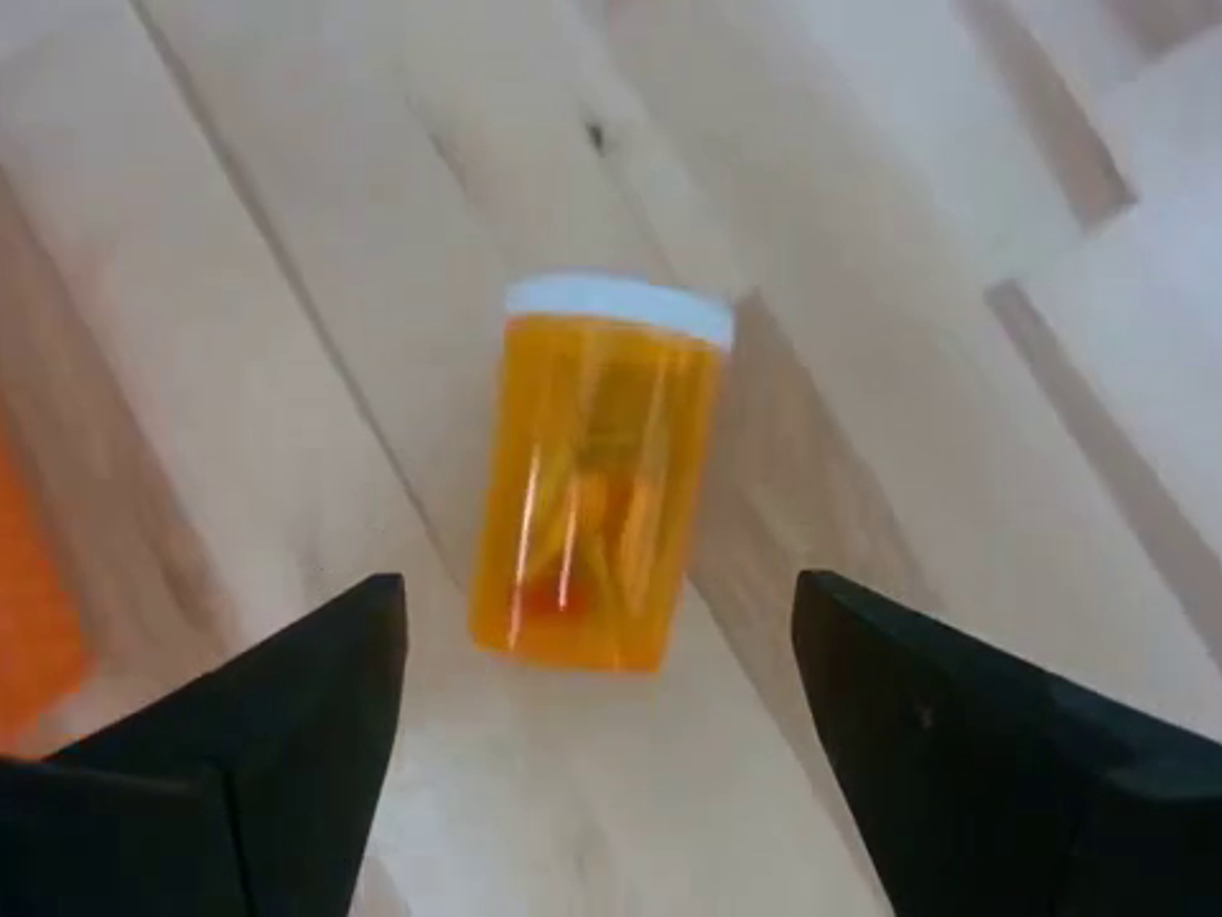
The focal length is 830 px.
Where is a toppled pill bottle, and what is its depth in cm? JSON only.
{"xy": [599, 477], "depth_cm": 15.3}
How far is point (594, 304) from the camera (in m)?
0.141
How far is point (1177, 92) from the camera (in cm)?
18.9
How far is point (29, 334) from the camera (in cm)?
18.4
